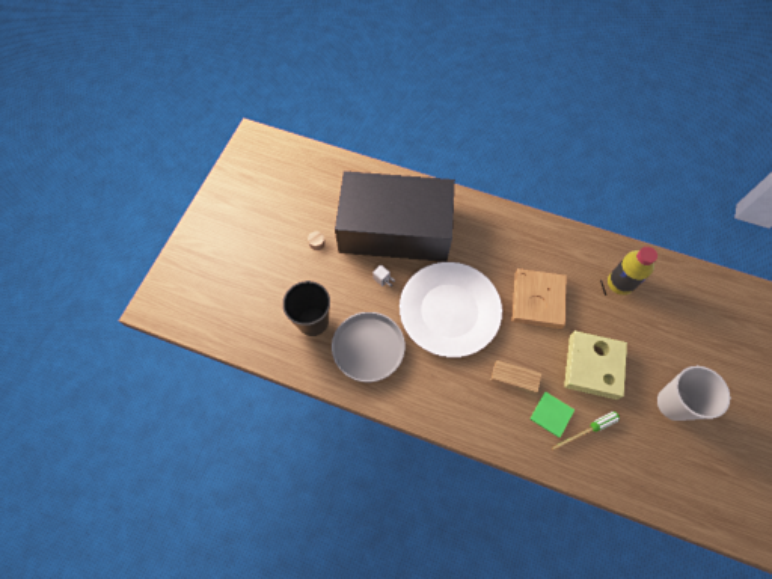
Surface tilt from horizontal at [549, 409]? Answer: approx. 0°
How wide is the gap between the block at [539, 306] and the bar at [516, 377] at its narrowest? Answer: approx. 84 mm
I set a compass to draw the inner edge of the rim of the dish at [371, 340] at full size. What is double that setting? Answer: approx. 123 mm
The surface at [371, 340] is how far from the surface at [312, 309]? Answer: approx. 124 mm
